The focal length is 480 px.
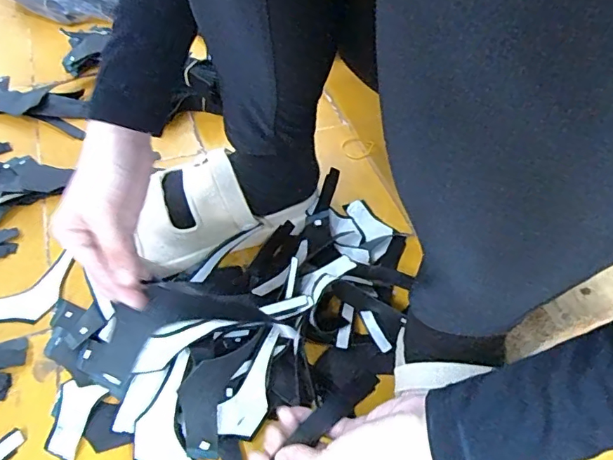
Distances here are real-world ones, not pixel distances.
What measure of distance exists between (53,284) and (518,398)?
43.2cm

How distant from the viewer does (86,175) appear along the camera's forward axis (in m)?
0.34

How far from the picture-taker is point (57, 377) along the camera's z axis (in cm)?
43.1

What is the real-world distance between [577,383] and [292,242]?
1.067 feet

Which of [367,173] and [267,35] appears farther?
[367,173]

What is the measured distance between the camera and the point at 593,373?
26.7 centimetres

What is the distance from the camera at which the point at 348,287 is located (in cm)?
50.9

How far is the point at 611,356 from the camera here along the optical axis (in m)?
0.27

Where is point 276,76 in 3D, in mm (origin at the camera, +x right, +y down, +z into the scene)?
(-21, -103, 322)

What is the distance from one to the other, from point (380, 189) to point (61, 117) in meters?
0.43

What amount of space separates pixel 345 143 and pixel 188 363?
36.2 centimetres

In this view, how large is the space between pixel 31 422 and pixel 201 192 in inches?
9.92

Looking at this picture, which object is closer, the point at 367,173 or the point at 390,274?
the point at 390,274

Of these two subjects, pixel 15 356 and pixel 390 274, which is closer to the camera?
pixel 15 356

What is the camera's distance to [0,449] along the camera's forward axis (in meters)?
0.38

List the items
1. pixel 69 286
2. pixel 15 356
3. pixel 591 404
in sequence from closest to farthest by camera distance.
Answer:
pixel 591 404, pixel 15 356, pixel 69 286

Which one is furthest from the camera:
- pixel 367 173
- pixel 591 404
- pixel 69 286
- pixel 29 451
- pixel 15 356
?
pixel 367 173

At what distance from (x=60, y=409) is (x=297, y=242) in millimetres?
284

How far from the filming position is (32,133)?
0.60 metres

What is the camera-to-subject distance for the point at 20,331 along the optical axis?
45.0 centimetres

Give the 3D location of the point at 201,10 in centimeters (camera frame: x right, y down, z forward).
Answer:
(-6.8, -14.1, 30.5)

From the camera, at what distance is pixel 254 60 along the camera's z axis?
31.2 centimetres

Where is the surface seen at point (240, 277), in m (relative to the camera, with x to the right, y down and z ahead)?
(-0.072, 0.050, 0.512)
